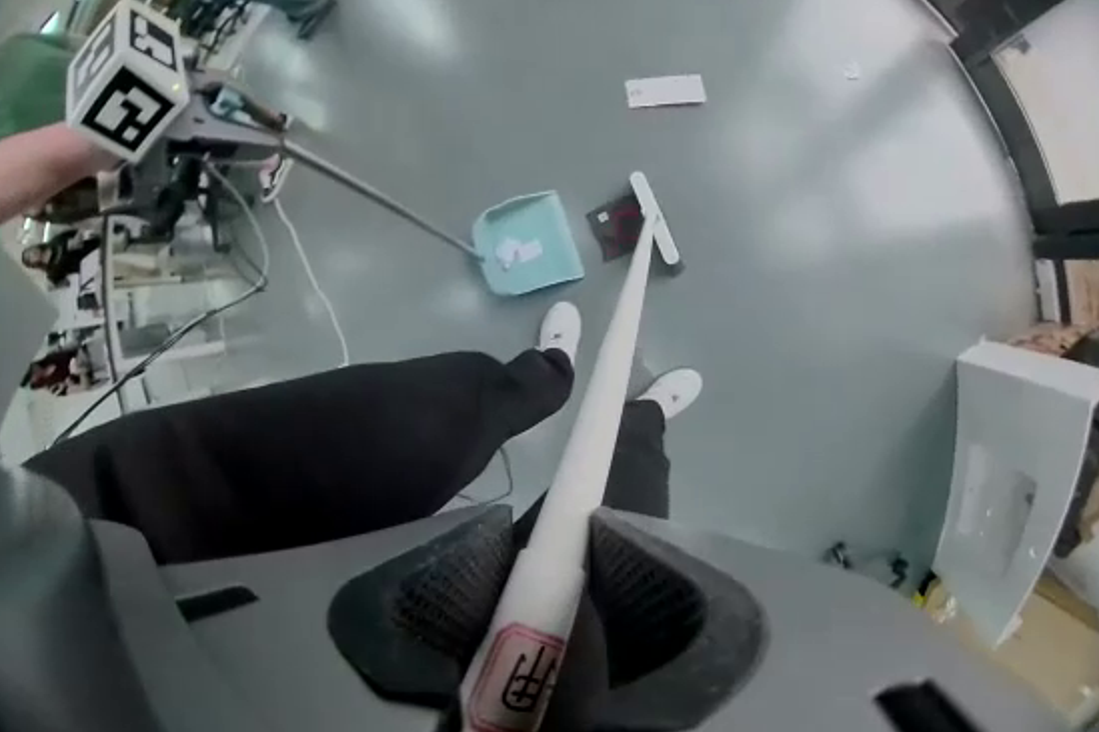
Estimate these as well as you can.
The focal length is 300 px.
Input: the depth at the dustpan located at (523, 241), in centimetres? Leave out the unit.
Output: 82
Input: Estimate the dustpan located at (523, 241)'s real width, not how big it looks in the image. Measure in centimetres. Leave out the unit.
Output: 26
